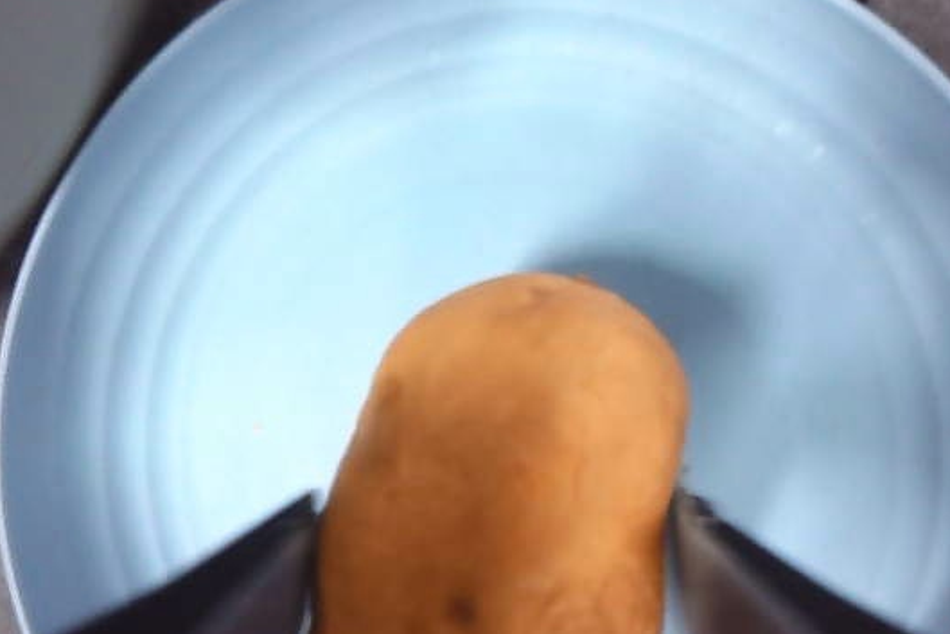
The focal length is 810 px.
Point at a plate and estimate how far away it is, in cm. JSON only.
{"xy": [430, 110], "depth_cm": 16.7}
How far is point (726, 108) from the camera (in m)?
0.156
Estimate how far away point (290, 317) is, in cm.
17.6
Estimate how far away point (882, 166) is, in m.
0.146
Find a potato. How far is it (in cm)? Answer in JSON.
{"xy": [489, 586], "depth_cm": 10.6}
